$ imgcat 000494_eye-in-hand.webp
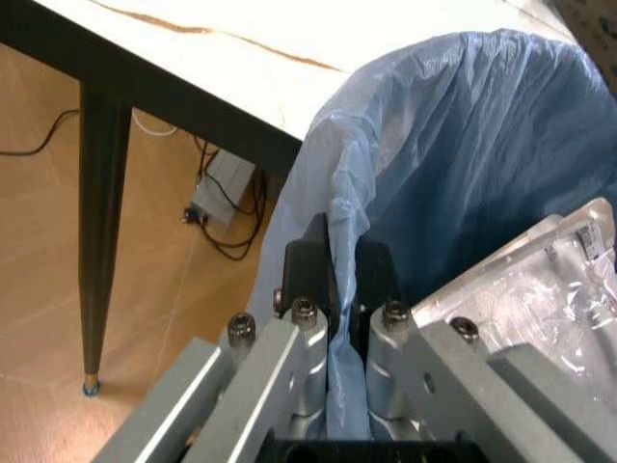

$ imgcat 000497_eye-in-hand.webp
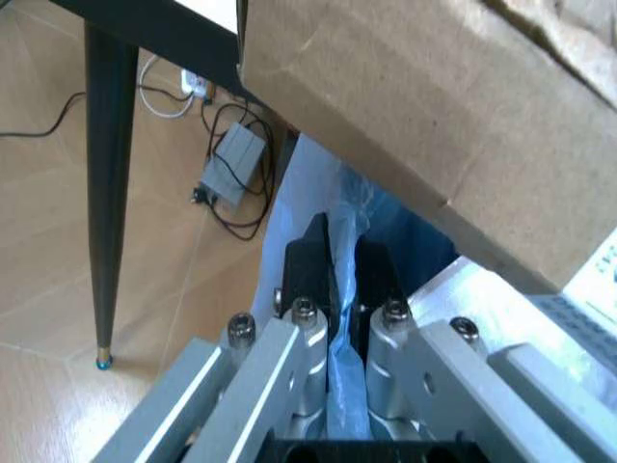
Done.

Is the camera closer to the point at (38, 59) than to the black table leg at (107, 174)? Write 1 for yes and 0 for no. 0
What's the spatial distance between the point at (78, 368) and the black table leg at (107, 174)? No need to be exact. 530 millimeters
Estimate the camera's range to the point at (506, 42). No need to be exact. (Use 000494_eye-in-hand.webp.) 152 millimeters
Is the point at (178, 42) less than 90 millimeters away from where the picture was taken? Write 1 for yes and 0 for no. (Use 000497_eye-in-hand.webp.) 0
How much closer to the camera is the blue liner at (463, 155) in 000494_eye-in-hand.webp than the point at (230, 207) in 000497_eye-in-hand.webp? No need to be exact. 859 millimeters
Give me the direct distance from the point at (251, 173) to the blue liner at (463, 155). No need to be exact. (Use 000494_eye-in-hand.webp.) 999 millimeters
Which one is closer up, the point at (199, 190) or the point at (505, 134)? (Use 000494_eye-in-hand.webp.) The point at (505, 134)
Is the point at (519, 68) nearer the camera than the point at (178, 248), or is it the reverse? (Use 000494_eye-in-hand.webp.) The point at (519, 68)
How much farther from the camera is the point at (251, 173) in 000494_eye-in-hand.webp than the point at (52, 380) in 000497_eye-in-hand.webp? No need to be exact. 432 millimeters
